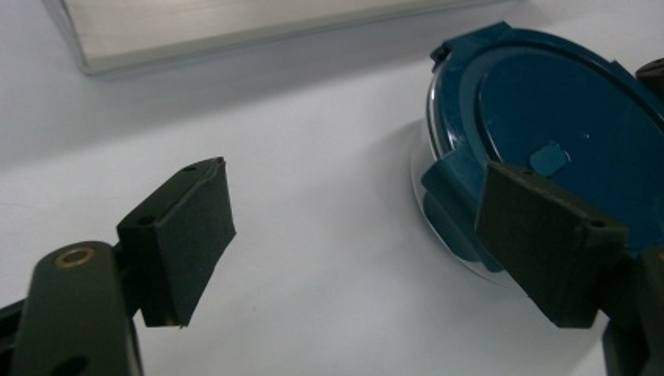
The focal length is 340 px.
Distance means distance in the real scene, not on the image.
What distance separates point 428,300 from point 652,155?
13.1 centimetres

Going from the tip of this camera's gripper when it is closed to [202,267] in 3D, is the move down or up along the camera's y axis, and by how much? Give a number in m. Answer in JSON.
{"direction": "down", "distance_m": 0.025}

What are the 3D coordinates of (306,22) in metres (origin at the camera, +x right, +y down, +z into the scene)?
(-0.018, -0.116, 0.238)

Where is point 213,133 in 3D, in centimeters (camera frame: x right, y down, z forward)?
(-6.8, -3.1, 19.5)

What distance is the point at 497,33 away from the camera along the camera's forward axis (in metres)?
0.18

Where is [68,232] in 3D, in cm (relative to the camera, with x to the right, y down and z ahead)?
(-12.2, 2.0, 15.5)

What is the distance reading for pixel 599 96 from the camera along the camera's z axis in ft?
0.58

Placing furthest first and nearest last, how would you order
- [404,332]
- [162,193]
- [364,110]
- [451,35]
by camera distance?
[451,35] > [364,110] > [404,332] > [162,193]

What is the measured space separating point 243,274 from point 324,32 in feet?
0.61

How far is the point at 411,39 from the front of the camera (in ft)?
0.90

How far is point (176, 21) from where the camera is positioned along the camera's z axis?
20.9 cm

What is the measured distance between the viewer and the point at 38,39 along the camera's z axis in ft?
0.64

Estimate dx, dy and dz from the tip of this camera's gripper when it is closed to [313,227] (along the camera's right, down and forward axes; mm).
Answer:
(-15, 26, 77)

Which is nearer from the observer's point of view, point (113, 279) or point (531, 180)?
point (113, 279)

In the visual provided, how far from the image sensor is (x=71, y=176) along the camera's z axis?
0.547ft

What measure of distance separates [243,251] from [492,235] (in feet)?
0.38

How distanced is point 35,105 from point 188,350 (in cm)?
15.1

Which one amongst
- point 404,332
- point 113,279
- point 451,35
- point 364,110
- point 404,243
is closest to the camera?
point 113,279

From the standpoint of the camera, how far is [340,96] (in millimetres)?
231

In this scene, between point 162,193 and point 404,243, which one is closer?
point 162,193

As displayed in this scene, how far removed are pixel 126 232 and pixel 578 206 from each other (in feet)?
0.32

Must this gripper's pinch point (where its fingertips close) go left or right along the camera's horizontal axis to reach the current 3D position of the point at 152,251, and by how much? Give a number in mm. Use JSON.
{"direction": "left", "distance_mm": 42}

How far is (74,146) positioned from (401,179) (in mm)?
181

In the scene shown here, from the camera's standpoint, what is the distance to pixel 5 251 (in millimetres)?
147

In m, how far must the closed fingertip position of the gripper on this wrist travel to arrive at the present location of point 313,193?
0.09

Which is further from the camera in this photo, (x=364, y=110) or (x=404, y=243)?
(x=364, y=110)

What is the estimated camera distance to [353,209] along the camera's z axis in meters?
0.20
